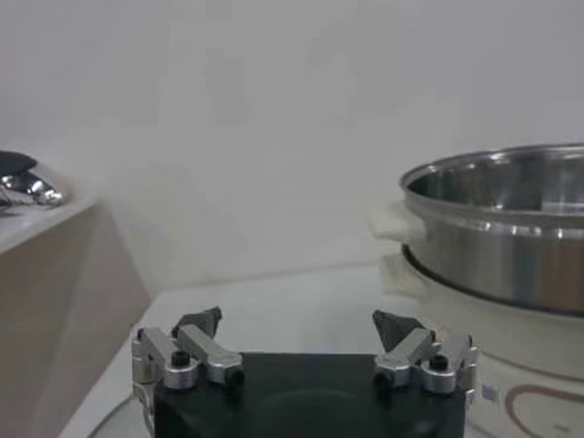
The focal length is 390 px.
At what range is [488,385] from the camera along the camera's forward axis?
12.64 inches

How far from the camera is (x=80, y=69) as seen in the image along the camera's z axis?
0.643 metres

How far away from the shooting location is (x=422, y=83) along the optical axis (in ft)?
2.139

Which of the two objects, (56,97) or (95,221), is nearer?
(56,97)

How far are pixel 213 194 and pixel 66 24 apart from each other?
1.192 ft

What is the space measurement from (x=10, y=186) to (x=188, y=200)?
0.277 metres

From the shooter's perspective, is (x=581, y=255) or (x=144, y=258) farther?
(x=144, y=258)

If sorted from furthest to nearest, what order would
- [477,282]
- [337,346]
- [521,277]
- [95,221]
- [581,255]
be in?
[95,221] > [337,346] > [477,282] > [521,277] > [581,255]

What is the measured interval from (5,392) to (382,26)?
3.403ft

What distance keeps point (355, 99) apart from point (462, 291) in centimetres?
43.5

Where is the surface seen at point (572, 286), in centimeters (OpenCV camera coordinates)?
(18.0, 4.3, 25.2)

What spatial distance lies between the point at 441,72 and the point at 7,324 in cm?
94.4

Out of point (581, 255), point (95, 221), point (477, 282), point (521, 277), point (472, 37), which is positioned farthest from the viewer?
point (95, 221)

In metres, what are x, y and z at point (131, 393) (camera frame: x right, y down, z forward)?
(-0.203, 0.219, 0.485)

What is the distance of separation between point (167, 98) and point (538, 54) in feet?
2.015

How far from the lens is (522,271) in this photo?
26.8cm

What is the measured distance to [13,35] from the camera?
0.629 meters

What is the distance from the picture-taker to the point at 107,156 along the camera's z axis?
0.680 metres

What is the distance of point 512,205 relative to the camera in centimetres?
47.7

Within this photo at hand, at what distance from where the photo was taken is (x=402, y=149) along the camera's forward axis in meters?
0.681

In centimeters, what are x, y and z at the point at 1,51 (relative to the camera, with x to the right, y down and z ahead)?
(-48.4, -27.8, 63.6)

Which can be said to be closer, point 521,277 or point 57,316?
point 521,277

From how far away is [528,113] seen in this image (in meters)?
0.664
